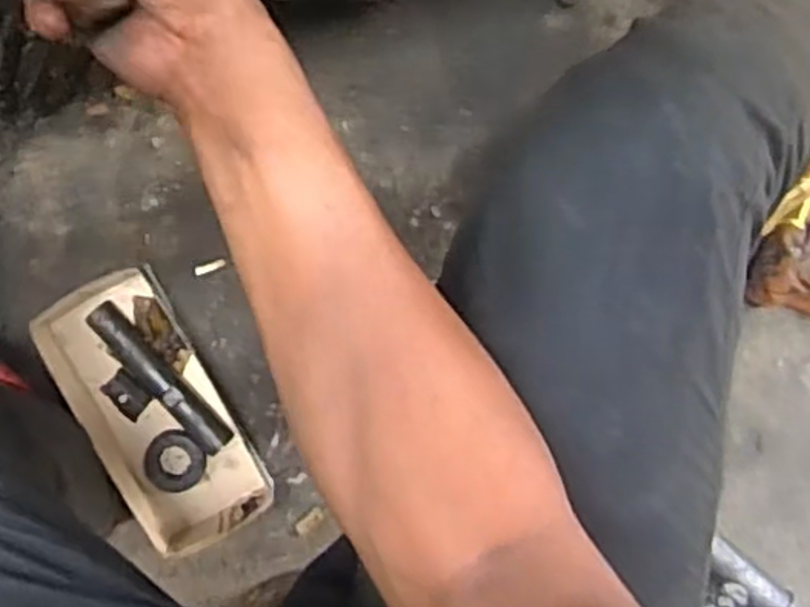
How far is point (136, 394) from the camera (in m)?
0.76
